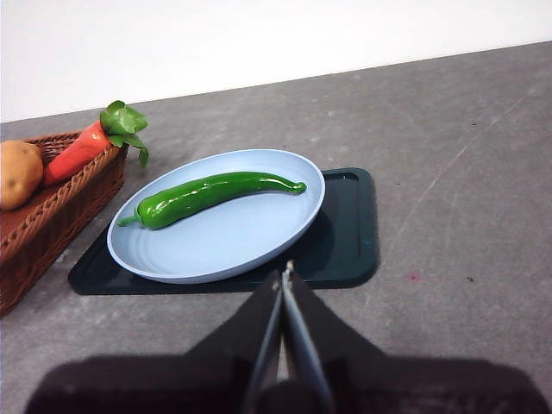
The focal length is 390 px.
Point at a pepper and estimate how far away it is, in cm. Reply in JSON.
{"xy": [206, 194], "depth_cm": 37.9}
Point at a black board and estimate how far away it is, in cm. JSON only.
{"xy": [350, 233], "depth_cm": 32.6}
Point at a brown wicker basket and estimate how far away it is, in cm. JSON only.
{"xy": [44, 224], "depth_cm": 33.3}
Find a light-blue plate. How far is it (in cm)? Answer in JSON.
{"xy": [233, 245], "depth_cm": 33.8}
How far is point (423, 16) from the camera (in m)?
0.636
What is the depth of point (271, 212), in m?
0.367
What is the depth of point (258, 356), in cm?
8.1
